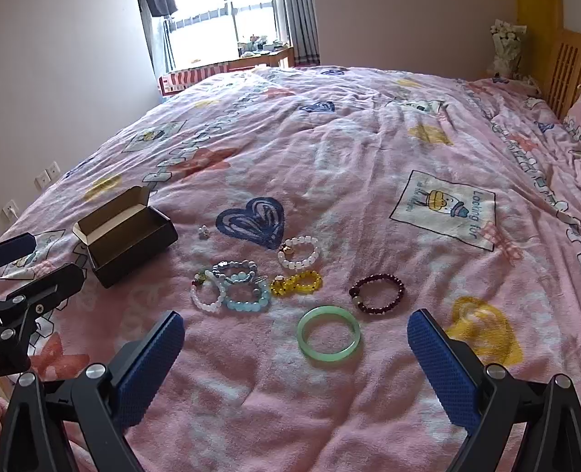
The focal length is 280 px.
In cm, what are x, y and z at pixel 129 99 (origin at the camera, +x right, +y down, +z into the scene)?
(-124.5, -104.6, 172.5)

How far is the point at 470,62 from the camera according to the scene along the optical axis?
136.1cm

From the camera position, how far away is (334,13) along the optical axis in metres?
1.500

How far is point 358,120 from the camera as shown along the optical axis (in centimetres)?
73.9

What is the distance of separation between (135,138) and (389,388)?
3.276ft

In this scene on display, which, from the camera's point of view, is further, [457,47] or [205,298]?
[457,47]

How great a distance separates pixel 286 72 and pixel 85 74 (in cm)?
137.0

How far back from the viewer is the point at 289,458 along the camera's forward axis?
0.207 metres

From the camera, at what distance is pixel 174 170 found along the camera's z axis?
2.035ft

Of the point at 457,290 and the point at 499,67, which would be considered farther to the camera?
the point at 499,67

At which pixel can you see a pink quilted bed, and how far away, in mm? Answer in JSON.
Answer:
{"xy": [381, 159], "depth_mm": 564}

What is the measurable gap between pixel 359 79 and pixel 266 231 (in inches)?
39.82

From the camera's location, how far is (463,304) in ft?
0.999

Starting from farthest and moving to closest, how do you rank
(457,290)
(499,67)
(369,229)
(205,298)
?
1. (499,67)
2. (369,229)
3. (205,298)
4. (457,290)

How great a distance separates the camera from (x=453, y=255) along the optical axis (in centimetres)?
36.1

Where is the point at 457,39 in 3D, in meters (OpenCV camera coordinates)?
(1.127, -1.331, 1.296)

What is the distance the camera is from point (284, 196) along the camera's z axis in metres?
0.500

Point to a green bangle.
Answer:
(328,336)

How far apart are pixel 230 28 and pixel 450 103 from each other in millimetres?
2531

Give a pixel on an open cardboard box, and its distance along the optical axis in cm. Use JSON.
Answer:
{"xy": [125, 236], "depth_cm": 45.2}
